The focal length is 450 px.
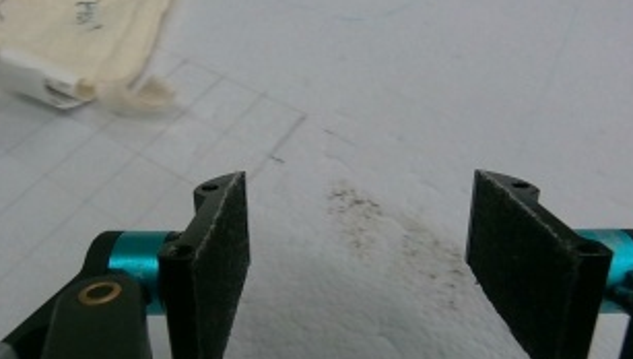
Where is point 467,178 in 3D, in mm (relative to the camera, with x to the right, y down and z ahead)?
(52, 0, 155)

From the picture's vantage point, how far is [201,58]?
0.188 metres

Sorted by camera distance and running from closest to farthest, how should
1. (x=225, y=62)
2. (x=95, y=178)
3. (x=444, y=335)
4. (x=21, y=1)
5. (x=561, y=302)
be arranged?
(x=561, y=302)
(x=444, y=335)
(x=95, y=178)
(x=225, y=62)
(x=21, y=1)

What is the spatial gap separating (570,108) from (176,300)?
0.563ft

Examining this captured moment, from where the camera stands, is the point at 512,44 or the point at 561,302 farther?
the point at 512,44

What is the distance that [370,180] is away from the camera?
15.3 centimetres

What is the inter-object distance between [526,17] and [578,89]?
50mm

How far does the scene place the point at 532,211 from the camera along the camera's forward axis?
0.076m

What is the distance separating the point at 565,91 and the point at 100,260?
184 mm

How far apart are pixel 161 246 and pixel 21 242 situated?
0.294 feet

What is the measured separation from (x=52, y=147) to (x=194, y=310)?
0.396 feet

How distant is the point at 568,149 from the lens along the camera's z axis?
16.6 cm

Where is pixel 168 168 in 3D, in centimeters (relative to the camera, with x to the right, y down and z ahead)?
(-5.1, -0.4, 15.3)

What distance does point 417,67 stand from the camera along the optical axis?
0.190 metres

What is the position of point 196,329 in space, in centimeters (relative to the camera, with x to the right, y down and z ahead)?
(-1.8, 2.3, 6.8)

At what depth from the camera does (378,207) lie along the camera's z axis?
147 millimetres

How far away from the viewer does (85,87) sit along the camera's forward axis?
0.170 metres

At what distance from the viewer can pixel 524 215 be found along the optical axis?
0.077m

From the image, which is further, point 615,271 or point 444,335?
point 444,335

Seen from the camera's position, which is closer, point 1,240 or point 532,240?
point 532,240

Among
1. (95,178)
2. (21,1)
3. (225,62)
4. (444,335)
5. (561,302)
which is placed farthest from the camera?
(21,1)

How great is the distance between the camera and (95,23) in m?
0.201

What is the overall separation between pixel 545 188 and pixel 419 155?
44 mm
